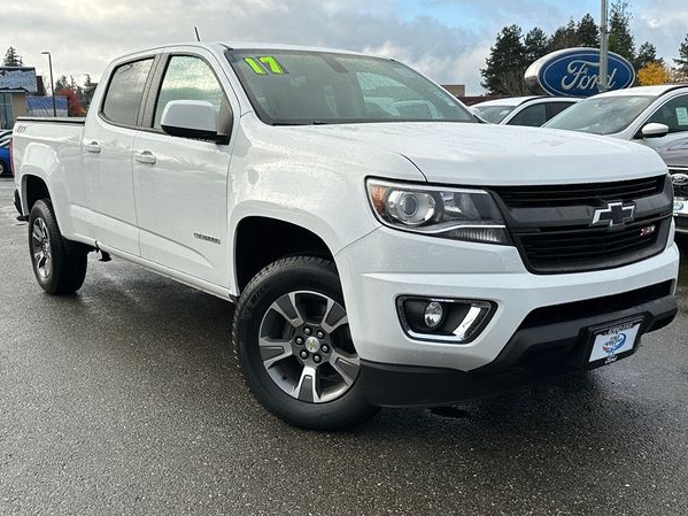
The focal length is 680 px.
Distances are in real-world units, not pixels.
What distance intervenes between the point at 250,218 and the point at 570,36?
68.1 metres

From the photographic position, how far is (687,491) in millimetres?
2702

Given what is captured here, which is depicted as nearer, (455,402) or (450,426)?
(455,402)

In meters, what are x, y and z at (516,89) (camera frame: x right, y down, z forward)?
(14.06, -13.78, 55.77)

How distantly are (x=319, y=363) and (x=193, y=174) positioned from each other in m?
1.30

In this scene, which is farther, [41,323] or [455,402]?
[41,323]

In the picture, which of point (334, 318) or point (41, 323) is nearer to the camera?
point (334, 318)

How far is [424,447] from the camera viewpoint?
308 centimetres

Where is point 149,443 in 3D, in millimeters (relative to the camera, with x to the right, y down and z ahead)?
(-891, 849, 3145)

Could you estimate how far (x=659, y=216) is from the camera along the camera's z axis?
3166 mm

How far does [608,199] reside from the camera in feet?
9.41

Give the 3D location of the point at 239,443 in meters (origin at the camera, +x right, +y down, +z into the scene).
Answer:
(-0.48, 0.84, 3.12)

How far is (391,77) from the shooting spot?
437 centimetres

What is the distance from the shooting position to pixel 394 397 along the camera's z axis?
8.99 ft

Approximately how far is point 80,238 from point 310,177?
9.22 feet

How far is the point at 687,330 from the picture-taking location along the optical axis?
15.8ft

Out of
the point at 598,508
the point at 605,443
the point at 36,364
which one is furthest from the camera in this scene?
the point at 36,364

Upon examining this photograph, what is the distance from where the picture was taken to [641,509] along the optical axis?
2587 millimetres

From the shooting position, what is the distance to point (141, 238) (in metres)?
4.28

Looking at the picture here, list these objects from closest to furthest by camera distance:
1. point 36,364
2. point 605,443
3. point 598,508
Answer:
point 598,508 → point 605,443 → point 36,364

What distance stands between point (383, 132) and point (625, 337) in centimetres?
140

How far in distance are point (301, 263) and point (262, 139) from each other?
0.68 metres

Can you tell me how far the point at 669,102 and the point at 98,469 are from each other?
721 cm
